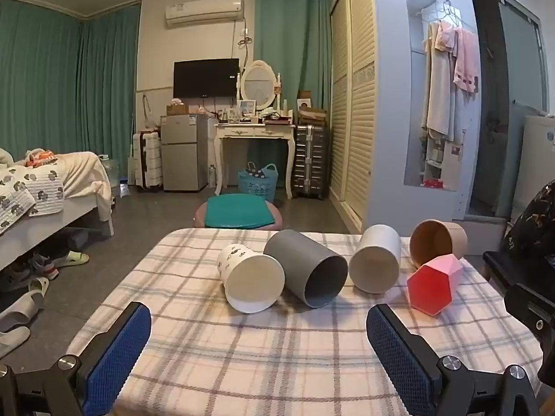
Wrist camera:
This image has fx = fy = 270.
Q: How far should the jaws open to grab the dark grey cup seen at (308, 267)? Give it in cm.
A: Around 6.7 cm across.
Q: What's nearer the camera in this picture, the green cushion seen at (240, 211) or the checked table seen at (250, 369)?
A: That would be the checked table.
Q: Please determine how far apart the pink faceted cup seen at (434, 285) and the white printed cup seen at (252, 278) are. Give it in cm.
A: The distance is about 22.2 cm.
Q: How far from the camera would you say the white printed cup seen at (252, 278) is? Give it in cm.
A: Approximately 29.8 cm.
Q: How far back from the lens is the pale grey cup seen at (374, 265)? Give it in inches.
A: The depth is 12.8 in.
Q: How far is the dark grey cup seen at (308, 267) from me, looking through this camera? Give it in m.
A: 0.296 m from the camera.
